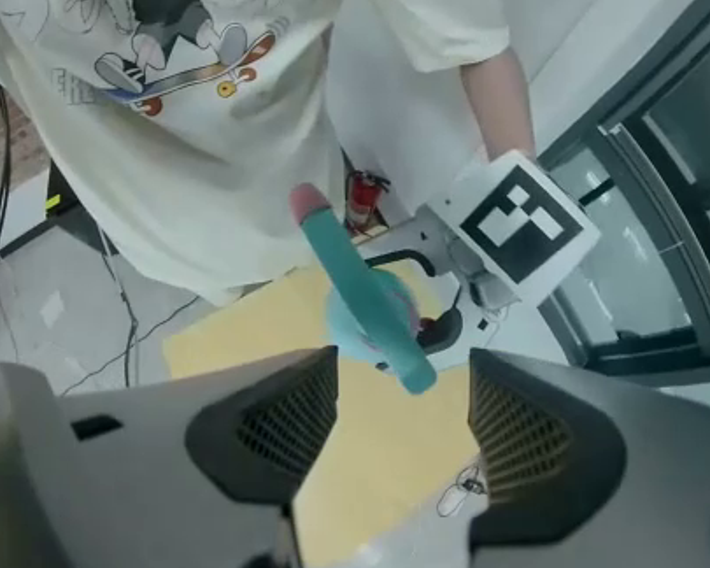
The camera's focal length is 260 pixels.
Query: Please tell me the depth of pixel x=491, y=246 as seen from the camera. (in centimetres)
Result: Around 14.0 cm
Query: Could you tell me how far apart pixel x=163, y=223 and pixel x=177, y=149 really are? (in centimetres)
Result: Around 8.9 cm
Query: pixel x=248, y=125 further from lens than pixel x=537, y=39
Reply YES or NO.
Result: NO
Query: Camera-to-pixel x=311, y=458 range? (in centimetres)
Result: Around 10.8 cm
Query: Does pixel x=163, y=223 lie beyond 10 cm of the camera? Reply YES or NO.
Result: YES
Query: What is the depth value of pixel x=177, y=149? (in centimetres)
Result: Around 18.7 cm
Query: Determine the distance from pixel x=537, y=39 to pixel x=491, y=246. (in centimetres)
Result: Around 57.1 cm
Query: What depth would a depth sensor at the camera report for pixel x=530, y=444? (in centimetres)
Result: Around 7.1 cm
